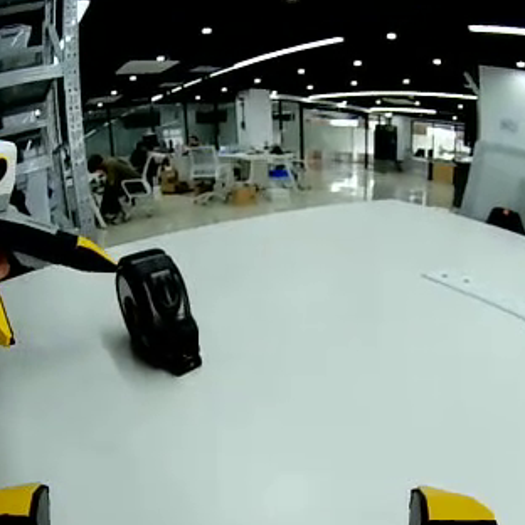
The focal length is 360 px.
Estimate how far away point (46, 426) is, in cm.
23.0
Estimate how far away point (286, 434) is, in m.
0.219
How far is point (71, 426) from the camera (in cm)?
23.2
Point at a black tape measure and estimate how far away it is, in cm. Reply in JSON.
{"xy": [152, 295], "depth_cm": 27.4}
